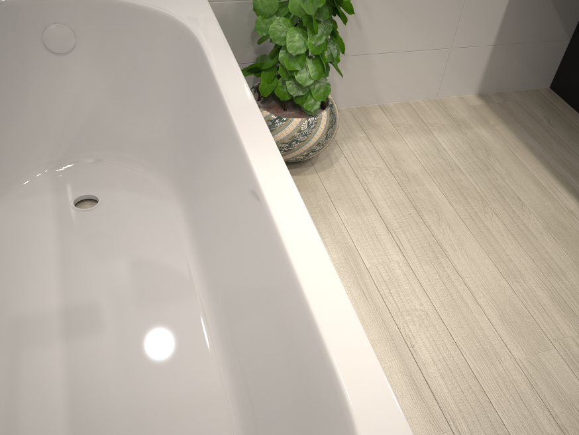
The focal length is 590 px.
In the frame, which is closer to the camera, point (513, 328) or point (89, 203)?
point (513, 328)

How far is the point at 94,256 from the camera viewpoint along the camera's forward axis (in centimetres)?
199

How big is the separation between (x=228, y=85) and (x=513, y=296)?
1.24 metres

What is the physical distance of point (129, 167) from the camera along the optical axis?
2326mm

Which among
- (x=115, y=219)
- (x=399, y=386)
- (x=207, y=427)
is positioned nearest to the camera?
(x=207, y=427)

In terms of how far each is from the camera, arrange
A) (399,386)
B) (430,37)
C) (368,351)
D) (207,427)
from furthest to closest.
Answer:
1. (430,37)
2. (399,386)
3. (207,427)
4. (368,351)

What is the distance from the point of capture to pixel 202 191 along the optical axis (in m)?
1.92

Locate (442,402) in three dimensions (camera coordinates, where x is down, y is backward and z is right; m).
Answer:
(0.55, -1.75, 0.45)

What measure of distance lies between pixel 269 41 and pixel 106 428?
1445 millimetres

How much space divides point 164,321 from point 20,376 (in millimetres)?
412

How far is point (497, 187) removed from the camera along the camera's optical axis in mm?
2500

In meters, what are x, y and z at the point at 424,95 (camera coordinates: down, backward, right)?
(-0.62, -2.93, 0.68)

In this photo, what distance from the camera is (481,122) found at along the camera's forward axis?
9.38ft

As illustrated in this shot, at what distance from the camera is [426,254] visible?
7.14 ft

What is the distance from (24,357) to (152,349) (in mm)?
350

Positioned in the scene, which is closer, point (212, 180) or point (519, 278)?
point (212, 180)

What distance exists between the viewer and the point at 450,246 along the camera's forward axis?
2.22 m

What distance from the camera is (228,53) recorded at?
1771 millimetres

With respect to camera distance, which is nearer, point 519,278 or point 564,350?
point 564,350

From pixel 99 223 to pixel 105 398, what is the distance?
0.69 m

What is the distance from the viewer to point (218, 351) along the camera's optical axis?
1.75 metres

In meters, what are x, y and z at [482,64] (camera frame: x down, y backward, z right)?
(-0.77, -2.91, 0.97)

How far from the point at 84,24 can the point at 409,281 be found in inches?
56.6
